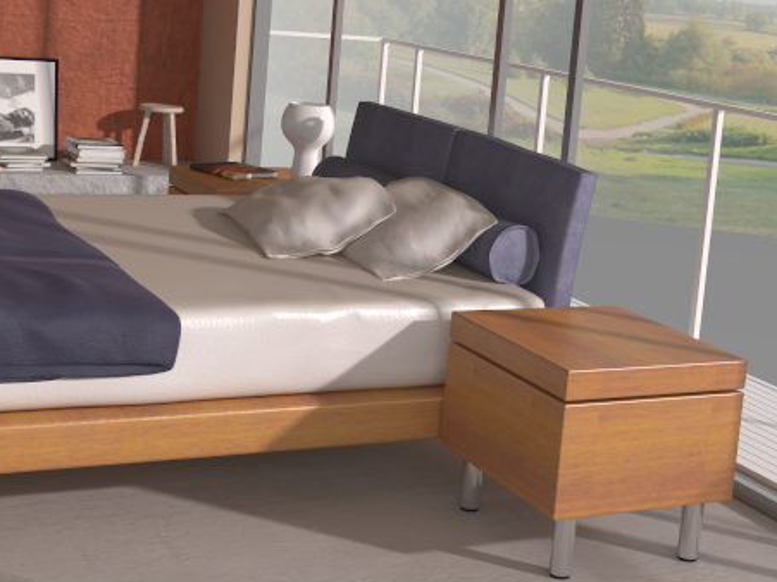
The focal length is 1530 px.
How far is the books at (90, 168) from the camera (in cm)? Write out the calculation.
Endpoints: (66, 166), (123, 170)
True span ≈ 30.3 cm
Apparent span = √((123 - 66)² + (170 - 166)²) = 57 px
Depth = focal length · true span / apparent span = 1530 · 30.3 / 57 = 813.3 cm
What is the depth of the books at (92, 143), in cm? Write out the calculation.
Endpoints: (62, 143), (124, 145)
True span ≈ 33.0 cm
Apparent span = √((124 - 62)² + (145 - 143)²) = 62 px
Depth = focal length · true span / apparent span = 1530 · 33.0 / 62 = 814.4 cm
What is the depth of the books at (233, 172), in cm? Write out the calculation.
Endpoints: (189, 168), (278, 174)
True span ≈ 37.9 cm
Apparent span = √((278 - 189)² + (174 - 168)²) = 89 px
Depth = focal length · true span / apparent span = 1530 · 37.9 / 89 = 651.5 cm
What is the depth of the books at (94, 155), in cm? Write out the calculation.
Endpoints: (65, 155), (125, 155)
True span ≈ 32.1 cm
Apparent span = 125 - 65 = 60 px
Depth = focal length · true span / apparent span = 1530 · 32.1 / 60 = 818.5 cm
